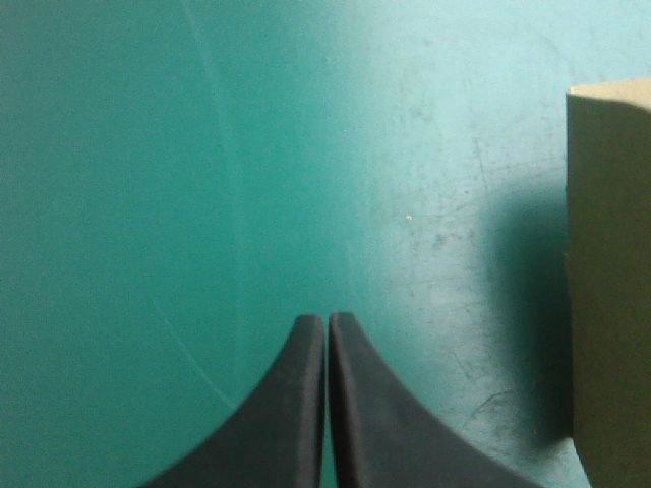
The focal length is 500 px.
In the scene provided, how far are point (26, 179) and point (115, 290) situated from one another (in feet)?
0.335

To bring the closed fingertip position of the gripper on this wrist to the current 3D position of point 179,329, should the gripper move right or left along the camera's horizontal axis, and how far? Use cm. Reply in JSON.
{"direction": "left", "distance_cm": 8.7}

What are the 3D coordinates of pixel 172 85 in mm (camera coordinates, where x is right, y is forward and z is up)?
(-100, 340, 90)

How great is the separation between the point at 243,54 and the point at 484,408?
26.1 cm

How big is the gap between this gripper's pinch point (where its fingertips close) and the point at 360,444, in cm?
5.3

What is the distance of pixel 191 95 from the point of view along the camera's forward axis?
0.336m

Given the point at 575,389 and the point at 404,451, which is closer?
the point at 404,451

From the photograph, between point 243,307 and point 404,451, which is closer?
point 404,451

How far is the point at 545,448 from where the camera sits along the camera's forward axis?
259 millimetres

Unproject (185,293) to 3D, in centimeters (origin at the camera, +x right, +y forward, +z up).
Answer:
(-8.2, 30.5, -4.5)

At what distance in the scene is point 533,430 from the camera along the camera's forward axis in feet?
0.859

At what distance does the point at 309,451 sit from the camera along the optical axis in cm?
6.8

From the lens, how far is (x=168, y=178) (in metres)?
0.324

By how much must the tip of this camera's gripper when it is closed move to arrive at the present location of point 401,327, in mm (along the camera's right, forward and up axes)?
(43, 162, -30)

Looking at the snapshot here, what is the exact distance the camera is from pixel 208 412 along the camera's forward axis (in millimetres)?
291

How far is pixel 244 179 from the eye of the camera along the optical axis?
1.035ft

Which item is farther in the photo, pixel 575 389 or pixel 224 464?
pixel 575 389

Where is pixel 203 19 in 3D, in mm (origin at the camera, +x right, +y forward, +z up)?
(-81, 350, 138)

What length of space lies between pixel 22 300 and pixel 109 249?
0.063 meters

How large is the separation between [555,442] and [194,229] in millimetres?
232

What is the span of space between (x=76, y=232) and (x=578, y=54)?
0.328 meters

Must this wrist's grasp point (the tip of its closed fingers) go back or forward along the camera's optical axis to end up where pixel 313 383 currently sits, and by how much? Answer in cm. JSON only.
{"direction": "back", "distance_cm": 3.3}

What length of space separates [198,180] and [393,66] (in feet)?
0.467

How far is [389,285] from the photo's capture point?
28.7cm

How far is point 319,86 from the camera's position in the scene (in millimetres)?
322
